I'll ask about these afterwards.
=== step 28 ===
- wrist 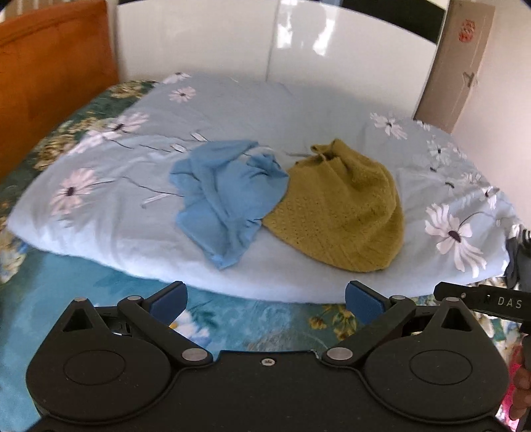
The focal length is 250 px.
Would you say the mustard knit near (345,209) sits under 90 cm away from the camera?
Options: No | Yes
Yes
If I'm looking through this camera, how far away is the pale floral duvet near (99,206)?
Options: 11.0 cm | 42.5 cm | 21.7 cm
42.5 cm
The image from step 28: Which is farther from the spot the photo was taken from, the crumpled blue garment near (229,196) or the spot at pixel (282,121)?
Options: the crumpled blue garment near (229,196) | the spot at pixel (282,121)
the spot at pixel (282,121)
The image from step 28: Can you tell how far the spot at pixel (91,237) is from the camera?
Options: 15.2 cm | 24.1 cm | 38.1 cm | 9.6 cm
38.1 cm
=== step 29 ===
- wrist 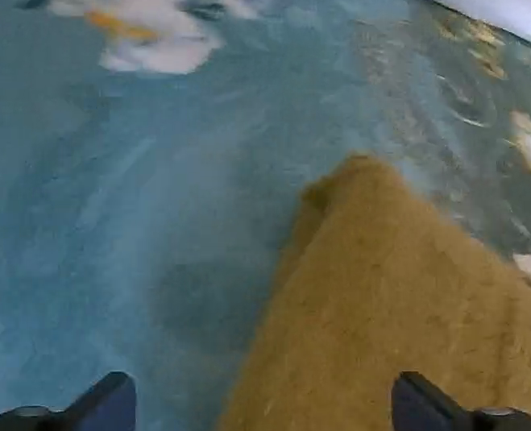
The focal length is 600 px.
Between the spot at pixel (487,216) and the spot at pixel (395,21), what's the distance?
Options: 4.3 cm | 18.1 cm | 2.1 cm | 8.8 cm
18.1 cm
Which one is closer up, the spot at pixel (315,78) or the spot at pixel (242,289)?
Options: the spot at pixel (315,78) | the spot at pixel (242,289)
the spot at pixel (242,289)
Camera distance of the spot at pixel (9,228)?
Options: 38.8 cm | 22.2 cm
22.2 cm
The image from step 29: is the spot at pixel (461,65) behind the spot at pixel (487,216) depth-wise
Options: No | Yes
Yes
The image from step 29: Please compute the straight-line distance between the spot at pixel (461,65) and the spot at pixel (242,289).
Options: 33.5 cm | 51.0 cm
33.5 cm
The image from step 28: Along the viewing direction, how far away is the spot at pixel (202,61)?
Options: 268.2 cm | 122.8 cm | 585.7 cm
122.8 cm
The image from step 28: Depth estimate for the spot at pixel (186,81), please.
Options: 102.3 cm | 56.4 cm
102.3 cm
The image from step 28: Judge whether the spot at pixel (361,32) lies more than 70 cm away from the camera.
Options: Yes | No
Yes
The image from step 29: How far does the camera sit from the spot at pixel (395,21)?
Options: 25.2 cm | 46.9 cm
46.9 cm
